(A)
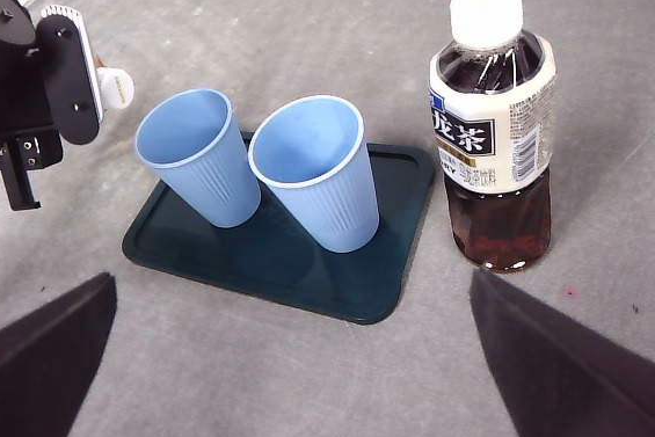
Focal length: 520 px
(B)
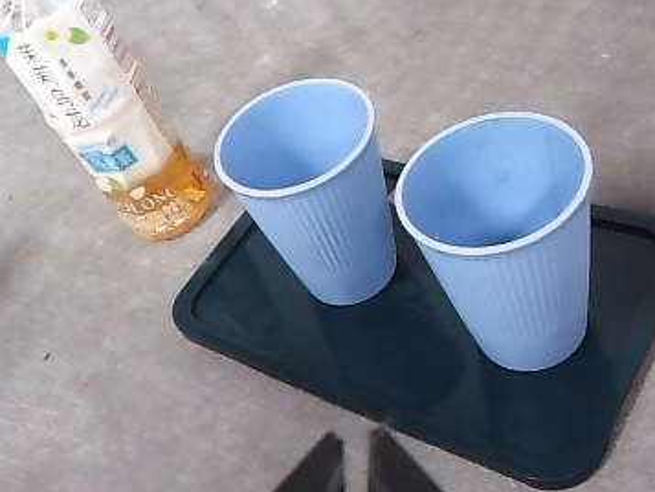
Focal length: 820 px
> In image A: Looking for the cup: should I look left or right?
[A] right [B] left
[B] left
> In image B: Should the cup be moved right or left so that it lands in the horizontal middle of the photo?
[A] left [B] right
[A] left
